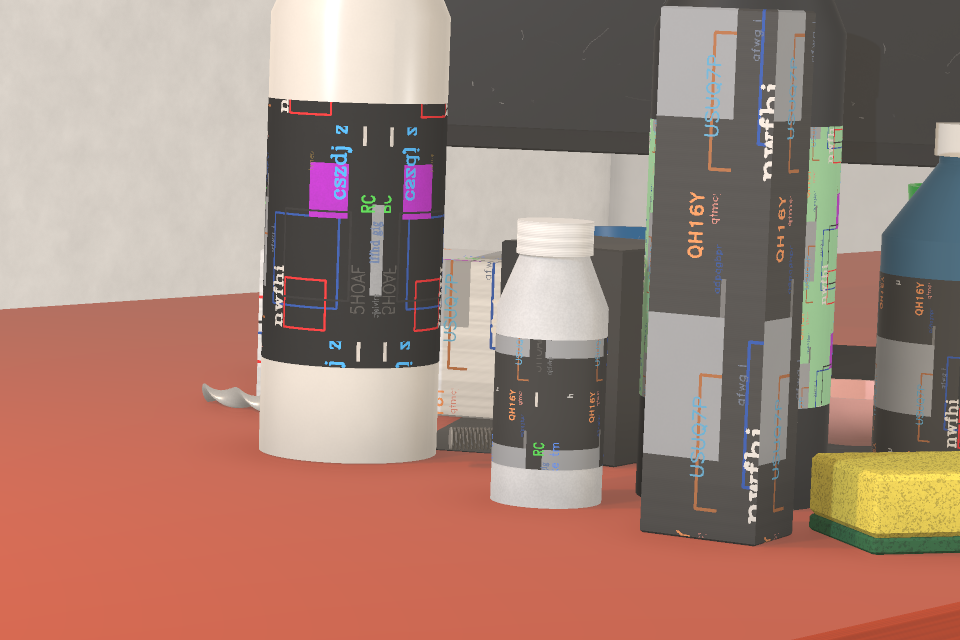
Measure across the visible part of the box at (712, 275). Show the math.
Actual size ≈ 5.6 cm
Edges: (650, 273), (803, 279)
Size in the image = √((803 - 650)² + (279 - 273)²) = 153 px
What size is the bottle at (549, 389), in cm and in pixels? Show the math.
Actual size ≈ 11.2 cm
Edges: (545, 508), (556, 218)
Size in the image = √((556 - 545)² + (508 - 218)²) = 290 px
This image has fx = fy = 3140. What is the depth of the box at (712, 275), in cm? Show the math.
Depth = focal length × actual size / size in the image = 3140 × 5.6 / 153 = 114.9 cm
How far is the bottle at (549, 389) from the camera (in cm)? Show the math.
Depth = focal length × actual size / size in the image = 3140 × 11.2 / 290 = 121.3 cm
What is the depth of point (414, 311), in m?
1.314
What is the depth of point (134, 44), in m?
4.421
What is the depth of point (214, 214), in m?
4.592
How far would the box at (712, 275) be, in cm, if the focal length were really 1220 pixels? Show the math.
Depth = focal length × actual size / size in the image = 1220 × 5.6 / 153 = 44.7 cm
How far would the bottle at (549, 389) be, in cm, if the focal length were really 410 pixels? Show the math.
Depth = focal length × actual size / size in the image = 410 × 11.2 / 290 = 15.8 cm
